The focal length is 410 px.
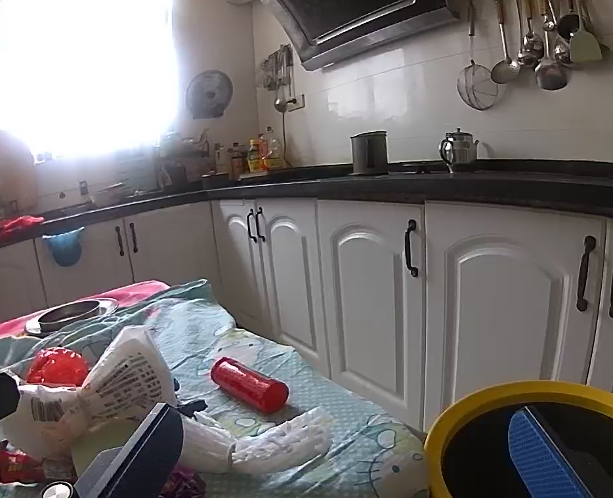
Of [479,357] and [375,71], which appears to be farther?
[375,71]

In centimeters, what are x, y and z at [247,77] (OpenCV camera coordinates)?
(-39.0, -109.5, 238.1)

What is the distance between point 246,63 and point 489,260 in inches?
86.16

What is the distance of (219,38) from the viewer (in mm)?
2266

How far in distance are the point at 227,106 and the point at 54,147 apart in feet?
3.46

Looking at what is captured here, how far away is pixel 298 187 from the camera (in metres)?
1.18

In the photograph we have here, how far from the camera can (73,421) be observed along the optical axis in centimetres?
24.7

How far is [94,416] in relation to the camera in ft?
0.86

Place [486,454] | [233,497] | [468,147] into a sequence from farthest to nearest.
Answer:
[468,147]
[486,454]
[233,497]

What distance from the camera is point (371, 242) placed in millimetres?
979

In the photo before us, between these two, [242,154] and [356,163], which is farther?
[242,154]

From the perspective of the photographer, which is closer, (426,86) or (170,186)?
(426,86)

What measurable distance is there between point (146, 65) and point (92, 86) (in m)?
0.34

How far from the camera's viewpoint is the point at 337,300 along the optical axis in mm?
1146

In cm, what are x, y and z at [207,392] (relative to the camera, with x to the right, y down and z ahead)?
(-10.7, 14.7, 39.4)

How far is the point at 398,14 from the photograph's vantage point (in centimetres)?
129.8

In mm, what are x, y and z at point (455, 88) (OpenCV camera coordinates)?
(510, -585, 1288)

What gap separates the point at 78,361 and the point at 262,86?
2.32 meters

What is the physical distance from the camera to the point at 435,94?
136.5cm

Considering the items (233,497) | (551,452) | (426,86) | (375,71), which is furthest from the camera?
(375,71)

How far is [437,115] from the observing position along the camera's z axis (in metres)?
1.38

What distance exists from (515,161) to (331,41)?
0.99 metres

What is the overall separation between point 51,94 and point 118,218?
100.0 cm
